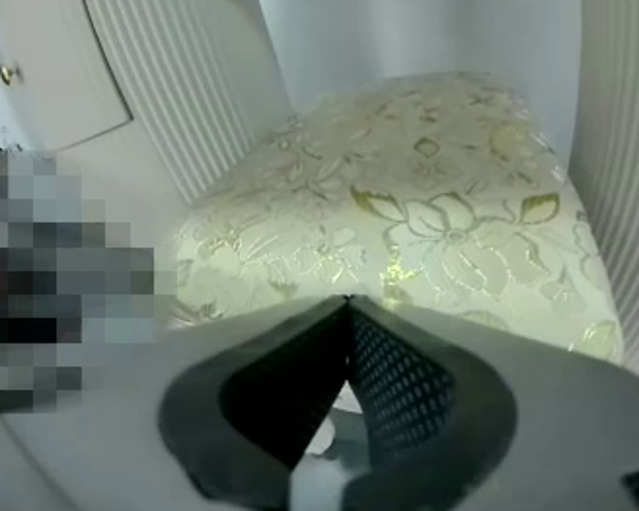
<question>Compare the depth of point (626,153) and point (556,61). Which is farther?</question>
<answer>Point (556,61).</answer>
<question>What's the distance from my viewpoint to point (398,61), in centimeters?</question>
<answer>Approximately 50.7 cm.</answer>
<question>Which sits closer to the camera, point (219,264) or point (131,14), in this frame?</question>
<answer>Point (219,264).</answer>
